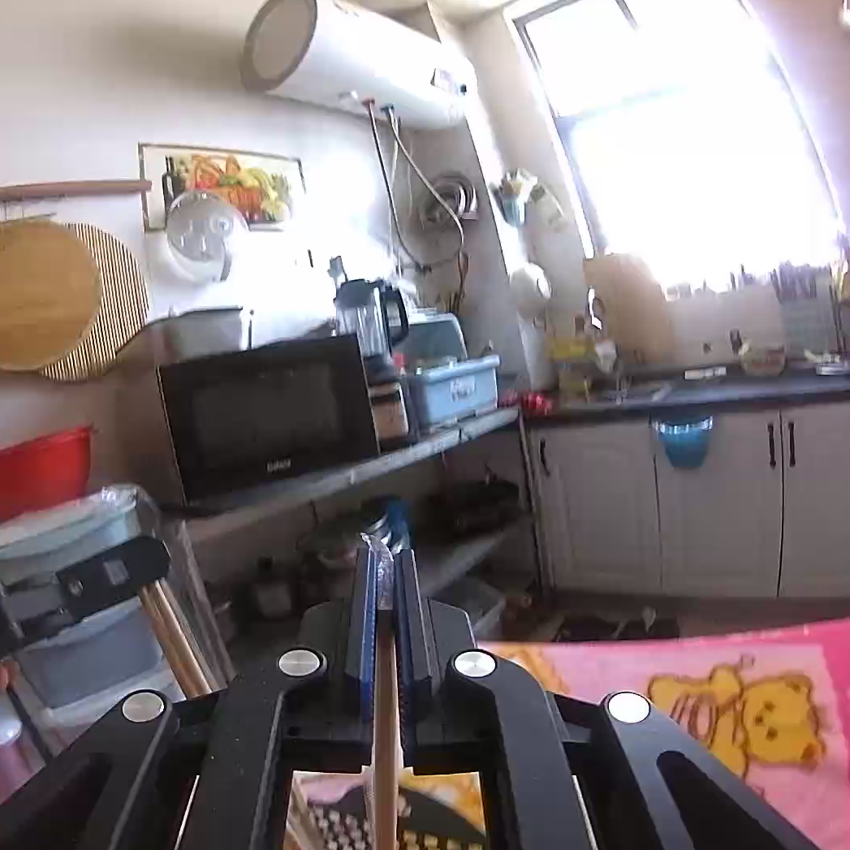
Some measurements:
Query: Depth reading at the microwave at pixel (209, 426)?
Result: I'd say 85.2 cm.
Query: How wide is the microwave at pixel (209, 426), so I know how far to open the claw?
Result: About 24.5 cm, judging by the image.
